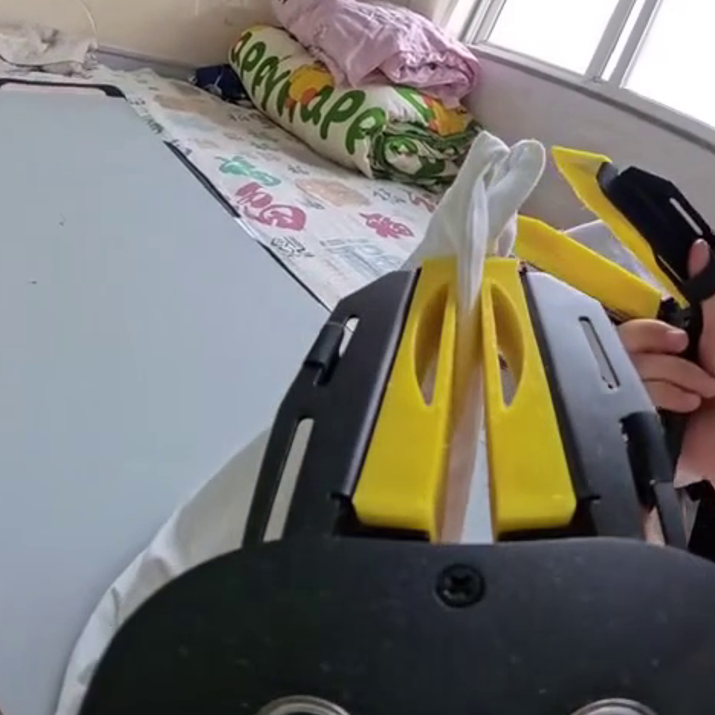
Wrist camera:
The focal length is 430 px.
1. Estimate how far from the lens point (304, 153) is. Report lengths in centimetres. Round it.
Roughly 165 cm.
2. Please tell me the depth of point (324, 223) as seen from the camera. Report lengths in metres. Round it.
Close to 1.09 m.
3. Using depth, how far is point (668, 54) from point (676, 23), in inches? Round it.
approx 7 in
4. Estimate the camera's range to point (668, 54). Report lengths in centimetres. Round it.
Looks like 132 cm.
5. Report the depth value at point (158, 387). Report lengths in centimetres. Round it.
50 cm.
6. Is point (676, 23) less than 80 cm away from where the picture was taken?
Nope
